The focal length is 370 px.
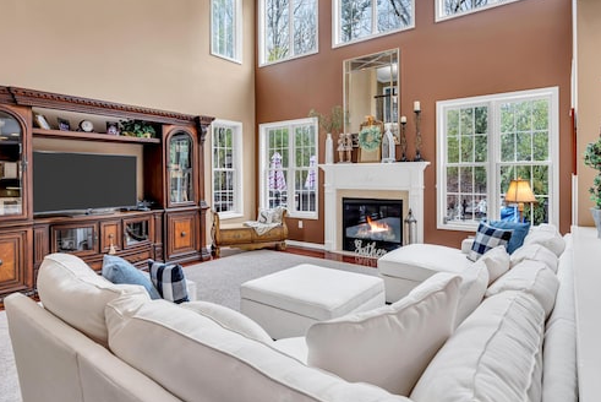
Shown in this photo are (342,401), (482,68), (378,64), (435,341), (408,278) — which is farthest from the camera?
(378,64)

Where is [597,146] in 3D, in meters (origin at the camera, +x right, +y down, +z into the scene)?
(2.20, -0.41, 2.70)

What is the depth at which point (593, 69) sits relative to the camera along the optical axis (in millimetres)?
3212

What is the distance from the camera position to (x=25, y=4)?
4097 millimetres

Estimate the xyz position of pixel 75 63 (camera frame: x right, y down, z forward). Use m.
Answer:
(-2.84, -1.74, 4.55)

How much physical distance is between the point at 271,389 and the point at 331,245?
5.26 meters

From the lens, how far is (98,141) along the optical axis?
4803mm

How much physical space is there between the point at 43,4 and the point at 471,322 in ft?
17.9

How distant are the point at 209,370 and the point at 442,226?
470 cm

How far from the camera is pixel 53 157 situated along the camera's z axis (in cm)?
419

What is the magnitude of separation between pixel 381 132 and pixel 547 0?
250cm

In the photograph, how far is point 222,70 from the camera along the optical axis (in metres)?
6.38

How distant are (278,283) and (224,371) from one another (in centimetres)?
194

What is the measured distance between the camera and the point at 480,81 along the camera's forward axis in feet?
15.4

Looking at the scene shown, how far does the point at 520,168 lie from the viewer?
458 cm

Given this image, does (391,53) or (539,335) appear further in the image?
(391,53)

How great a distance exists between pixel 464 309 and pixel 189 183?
477 cm

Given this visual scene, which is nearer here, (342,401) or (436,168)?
(342,401)

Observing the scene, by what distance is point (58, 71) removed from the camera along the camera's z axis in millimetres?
4403

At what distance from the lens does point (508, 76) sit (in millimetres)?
4493

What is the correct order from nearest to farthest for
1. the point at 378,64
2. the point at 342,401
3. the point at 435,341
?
1. the point at 342,401
2. the point at 435,341
3. the point at 378,64

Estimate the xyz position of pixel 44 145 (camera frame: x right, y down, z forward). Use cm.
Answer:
(-303, -67, 432)

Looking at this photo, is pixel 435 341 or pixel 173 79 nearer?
pixel 435 341
